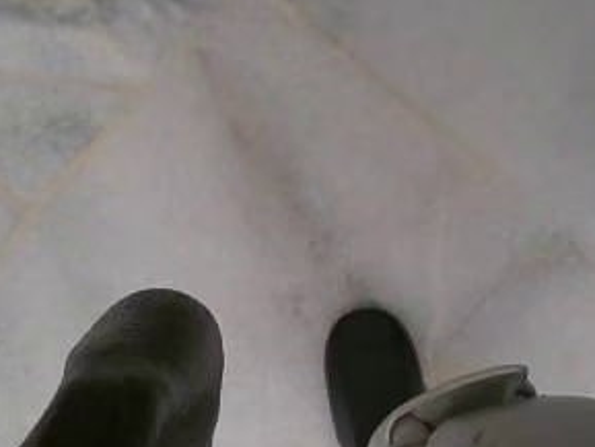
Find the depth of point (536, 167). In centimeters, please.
59.5cm
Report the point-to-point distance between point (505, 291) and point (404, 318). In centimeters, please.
7.5cm
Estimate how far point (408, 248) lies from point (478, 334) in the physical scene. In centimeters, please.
8.0cm
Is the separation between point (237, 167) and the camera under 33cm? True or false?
false
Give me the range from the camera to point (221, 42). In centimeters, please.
61.5cm
